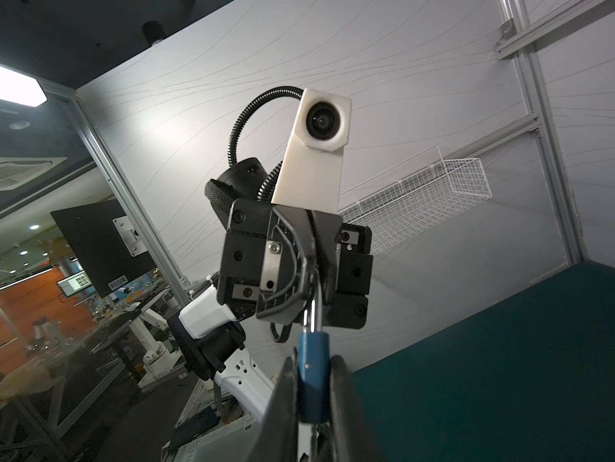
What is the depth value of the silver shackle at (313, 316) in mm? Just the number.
95
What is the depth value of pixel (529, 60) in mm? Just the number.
590
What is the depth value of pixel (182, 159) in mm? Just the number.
666
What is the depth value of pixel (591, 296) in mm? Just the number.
589
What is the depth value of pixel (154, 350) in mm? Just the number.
1221
